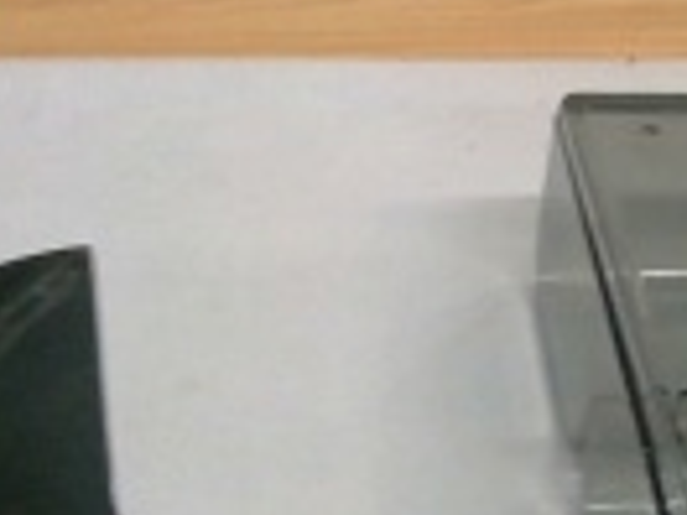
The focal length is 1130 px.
depth of the spot at pixel (366, 200) (centimetres):
28
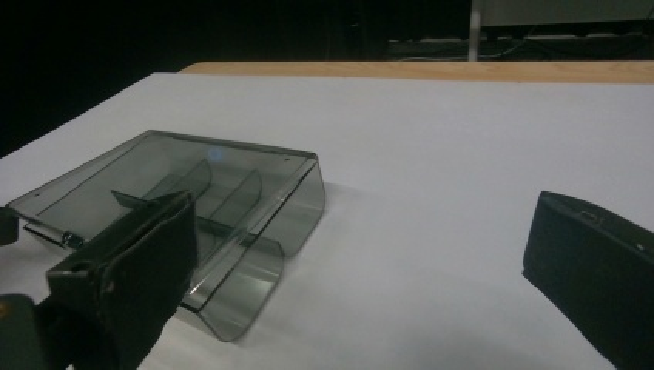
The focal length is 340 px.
depth of the spot at pixel (90, 39) (centimetres):
72
